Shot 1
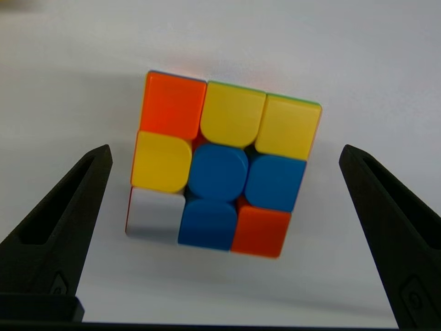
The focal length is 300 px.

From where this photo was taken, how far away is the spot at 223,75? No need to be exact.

approx. 172 mm

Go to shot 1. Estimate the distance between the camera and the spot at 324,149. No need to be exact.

approx. 190 mm

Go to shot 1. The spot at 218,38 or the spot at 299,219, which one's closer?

the spot at 218,38

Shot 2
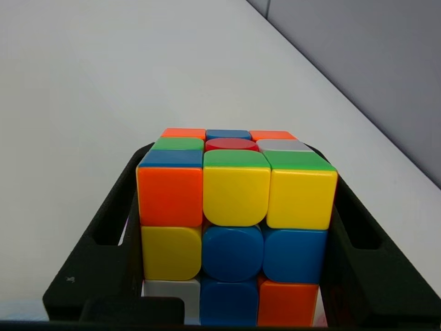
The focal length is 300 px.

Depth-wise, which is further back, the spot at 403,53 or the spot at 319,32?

the spot at 319,32

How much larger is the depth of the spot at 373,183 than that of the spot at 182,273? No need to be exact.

approx. 173 mm

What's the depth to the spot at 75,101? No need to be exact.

approx. 294 mm

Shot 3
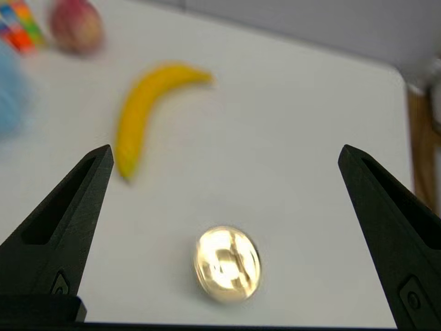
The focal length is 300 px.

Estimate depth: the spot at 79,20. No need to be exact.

approx. 415 mm

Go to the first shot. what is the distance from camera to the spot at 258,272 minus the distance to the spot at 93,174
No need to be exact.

approx. 97 mm

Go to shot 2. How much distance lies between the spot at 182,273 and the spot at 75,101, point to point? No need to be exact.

approx. 259 mm

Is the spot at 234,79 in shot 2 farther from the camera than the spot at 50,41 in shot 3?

no

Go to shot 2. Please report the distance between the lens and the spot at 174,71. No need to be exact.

approx. 325 mm

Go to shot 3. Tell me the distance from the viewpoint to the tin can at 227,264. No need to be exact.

approx. 287 mm

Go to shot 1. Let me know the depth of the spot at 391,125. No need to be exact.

approx. 194 mm

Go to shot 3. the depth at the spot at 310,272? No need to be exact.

approx. 335 mm

